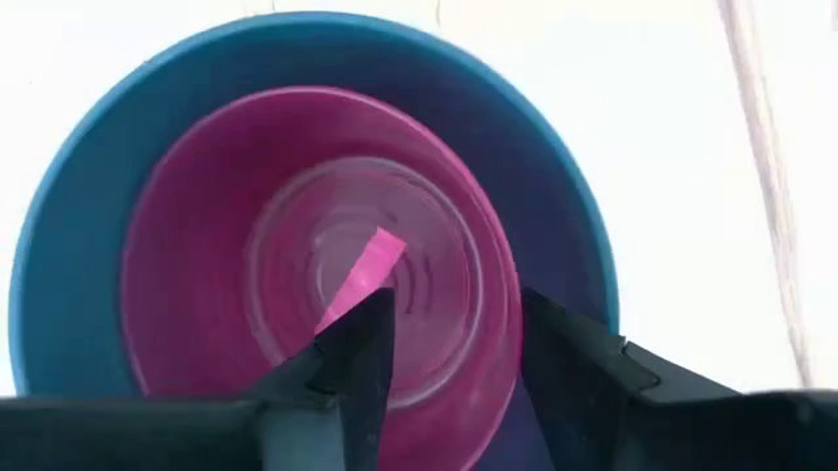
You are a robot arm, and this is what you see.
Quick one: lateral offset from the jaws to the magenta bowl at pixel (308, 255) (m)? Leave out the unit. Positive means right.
-0.052
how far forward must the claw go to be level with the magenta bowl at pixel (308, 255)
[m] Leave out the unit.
0.052
